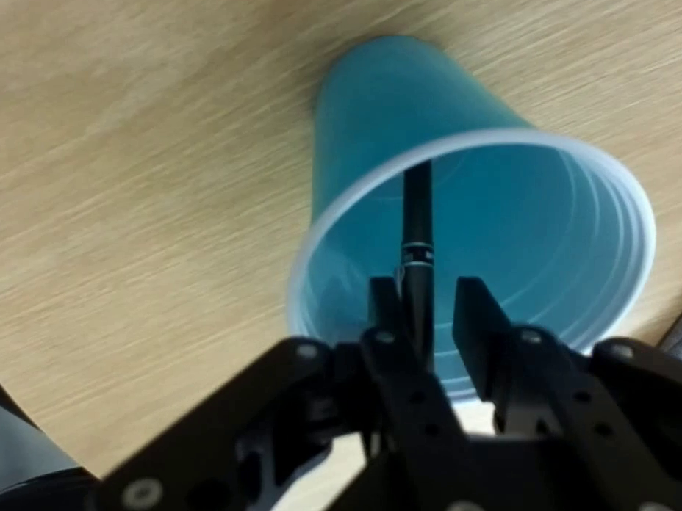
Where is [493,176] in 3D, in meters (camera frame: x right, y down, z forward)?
(0.057, -0.030, 0.205)

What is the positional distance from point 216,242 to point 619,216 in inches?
7.25

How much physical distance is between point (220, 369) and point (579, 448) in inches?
10.68

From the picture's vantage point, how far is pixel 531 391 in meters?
0.107

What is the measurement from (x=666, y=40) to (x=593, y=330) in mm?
149

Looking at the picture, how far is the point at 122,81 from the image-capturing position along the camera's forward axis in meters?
0.210

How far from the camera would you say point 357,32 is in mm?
211

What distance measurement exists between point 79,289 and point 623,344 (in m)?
0.249

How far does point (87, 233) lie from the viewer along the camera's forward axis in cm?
25.3

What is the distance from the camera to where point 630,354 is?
120 millimetres

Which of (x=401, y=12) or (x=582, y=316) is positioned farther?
(x=401, y=12)

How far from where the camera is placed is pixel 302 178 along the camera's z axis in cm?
24.9

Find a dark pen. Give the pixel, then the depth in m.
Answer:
(417, 202), 0.173 m

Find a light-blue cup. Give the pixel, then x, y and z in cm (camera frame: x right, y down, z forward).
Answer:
(383, 99), at (1.2, -4.6, 15.7)

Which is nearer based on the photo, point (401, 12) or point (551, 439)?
point (551, 439)

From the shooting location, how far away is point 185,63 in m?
0.209

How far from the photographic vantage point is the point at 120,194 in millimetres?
242

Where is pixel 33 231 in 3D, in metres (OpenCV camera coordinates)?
(-0.144, -0.011, 0.249)

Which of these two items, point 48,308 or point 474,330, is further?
point 48,308
